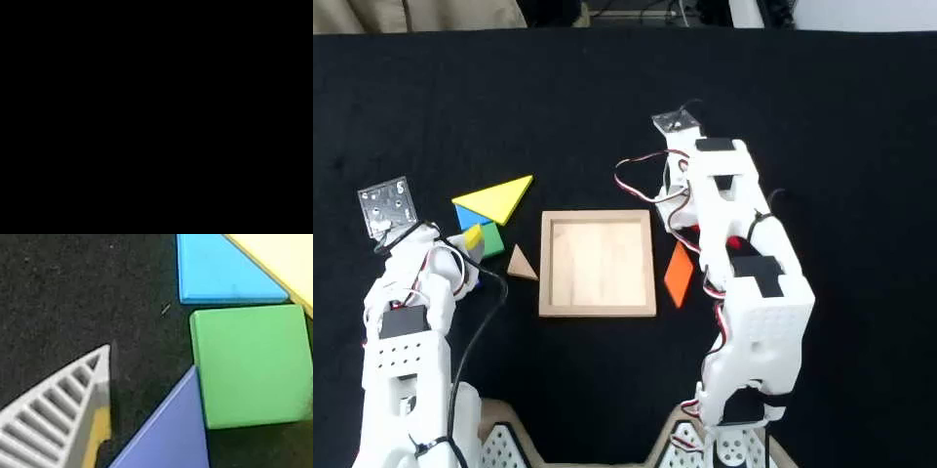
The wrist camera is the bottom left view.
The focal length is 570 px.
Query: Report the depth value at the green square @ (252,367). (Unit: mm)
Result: 171 mm.
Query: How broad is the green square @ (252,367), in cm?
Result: 3.6 cm.
